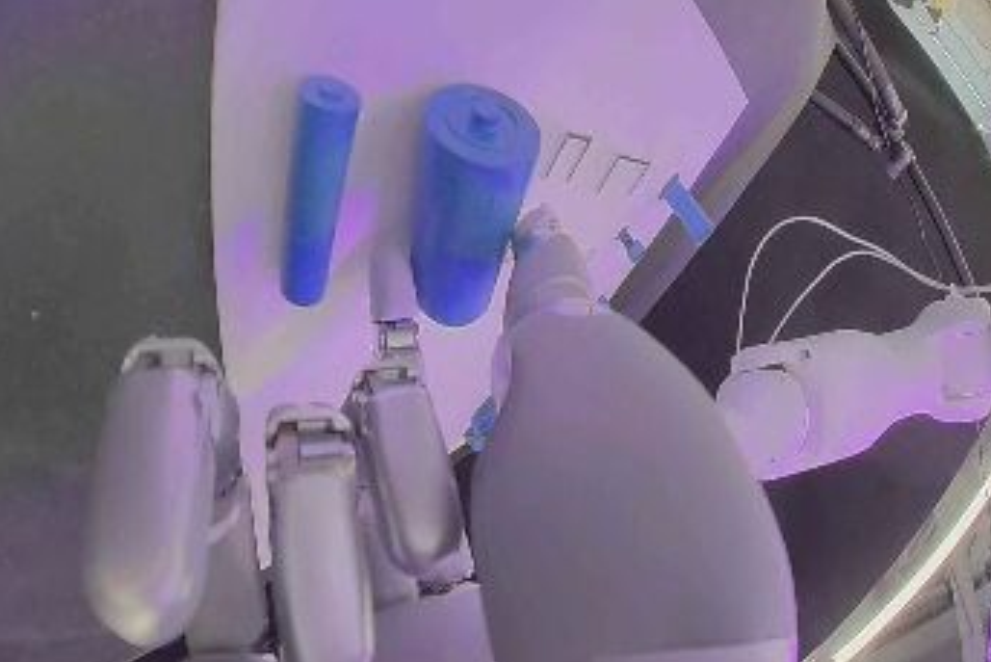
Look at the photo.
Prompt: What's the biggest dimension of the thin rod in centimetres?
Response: approx. 4.9 cm

